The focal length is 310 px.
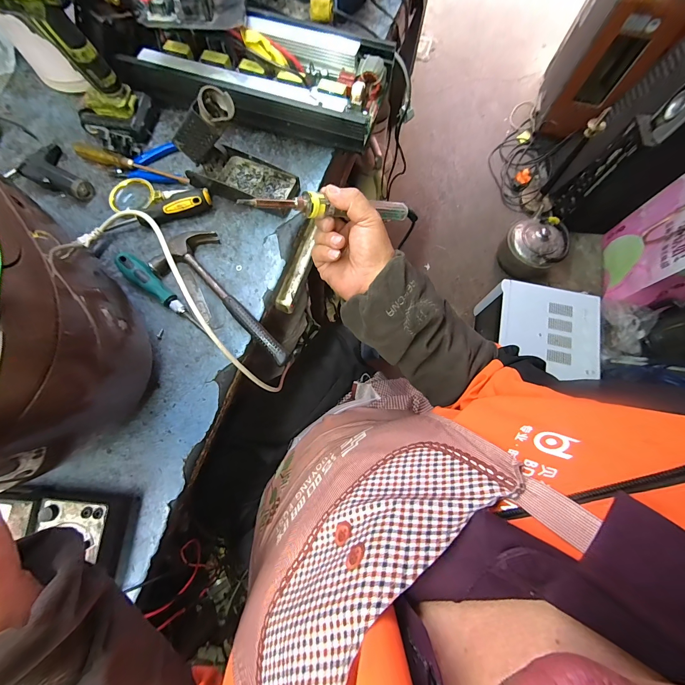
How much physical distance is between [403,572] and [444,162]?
180.0 cm

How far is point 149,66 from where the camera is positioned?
0.481 meters

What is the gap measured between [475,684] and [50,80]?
3.112 ft

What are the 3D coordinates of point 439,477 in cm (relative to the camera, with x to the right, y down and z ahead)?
(7.5, 10.3, 23.4)

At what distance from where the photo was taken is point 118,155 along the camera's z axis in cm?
49.0

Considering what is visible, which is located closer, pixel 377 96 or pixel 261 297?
pixel 261 297

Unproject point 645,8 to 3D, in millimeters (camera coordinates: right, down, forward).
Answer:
(1080, -1189, 1087)

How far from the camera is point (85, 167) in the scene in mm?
514

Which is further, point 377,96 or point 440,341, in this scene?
point 377,96

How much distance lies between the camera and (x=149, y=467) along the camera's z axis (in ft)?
1.280

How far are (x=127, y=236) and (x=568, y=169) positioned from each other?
1.629m

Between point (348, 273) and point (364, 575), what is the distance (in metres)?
0.273

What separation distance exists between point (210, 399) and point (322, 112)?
0.453 m

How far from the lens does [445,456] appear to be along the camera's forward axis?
0.247m

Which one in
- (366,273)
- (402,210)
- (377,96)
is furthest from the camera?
(377,96)

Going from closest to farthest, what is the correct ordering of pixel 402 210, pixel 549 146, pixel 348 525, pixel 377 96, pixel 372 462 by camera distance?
pixel 348 525 < pixel 372 462 < pixel 402 210 < pixel 377 96 < pixel 549 146

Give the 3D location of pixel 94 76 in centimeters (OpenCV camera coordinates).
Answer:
(-35.9, -38.5, 44.1)

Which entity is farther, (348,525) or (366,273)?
(366,273)

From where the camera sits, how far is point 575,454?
0.205 m

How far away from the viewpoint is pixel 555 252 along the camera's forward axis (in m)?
1.219

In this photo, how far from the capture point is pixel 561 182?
1341 millimetres

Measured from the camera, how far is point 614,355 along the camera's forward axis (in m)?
1.201

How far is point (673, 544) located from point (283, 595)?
24.0cm
